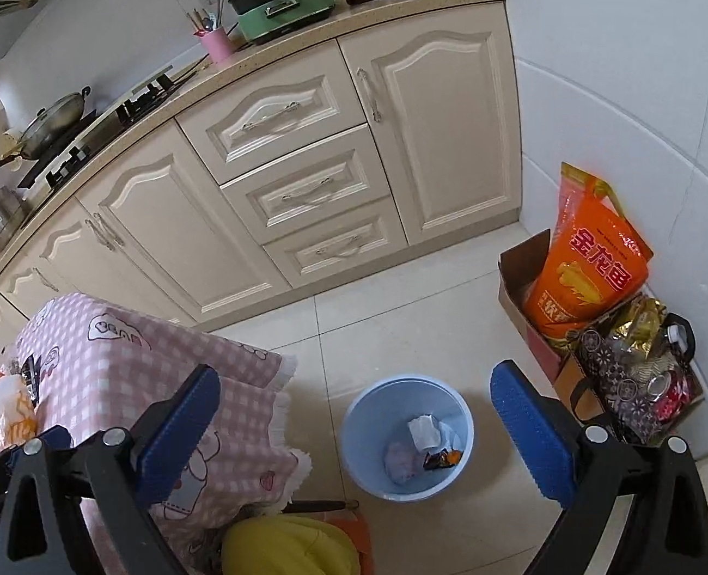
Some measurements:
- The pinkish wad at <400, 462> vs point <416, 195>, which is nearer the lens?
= pinkish wad at <400, 462>
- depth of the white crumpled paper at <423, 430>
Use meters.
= 0.735
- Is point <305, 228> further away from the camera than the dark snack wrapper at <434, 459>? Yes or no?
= Yes.
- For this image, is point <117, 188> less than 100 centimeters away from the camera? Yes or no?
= Yes.
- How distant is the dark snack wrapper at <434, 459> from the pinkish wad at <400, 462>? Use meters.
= 0.081
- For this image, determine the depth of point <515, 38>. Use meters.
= 0.557
